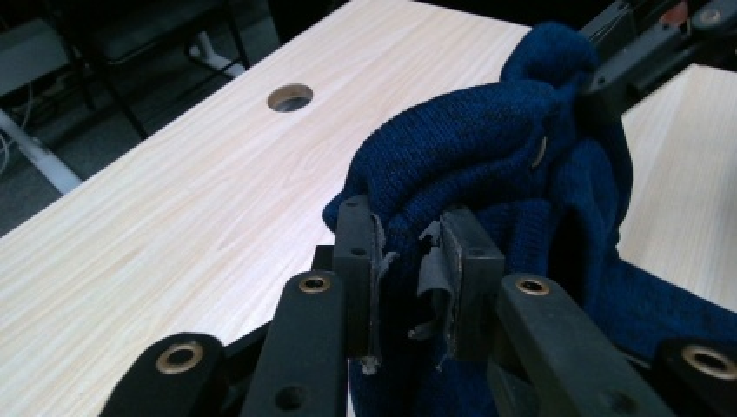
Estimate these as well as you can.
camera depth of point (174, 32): 1.065 metres
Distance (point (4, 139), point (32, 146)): 0.154 metres
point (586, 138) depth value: 0.155 metres
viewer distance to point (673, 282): 0.243 metres
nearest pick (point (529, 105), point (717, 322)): Point (529, 105)
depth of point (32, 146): 1.314 metres
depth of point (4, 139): 1.362 metres
